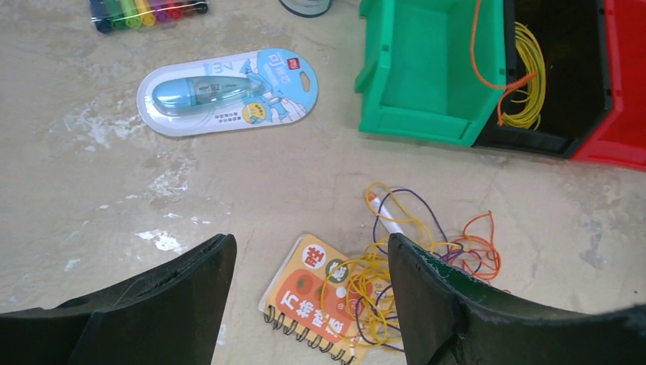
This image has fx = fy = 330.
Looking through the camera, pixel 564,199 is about 38.3 cm away.
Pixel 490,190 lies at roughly 36.3 cm from the camera.
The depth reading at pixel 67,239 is 26.9 cm.
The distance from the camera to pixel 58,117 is 28.1 cm.
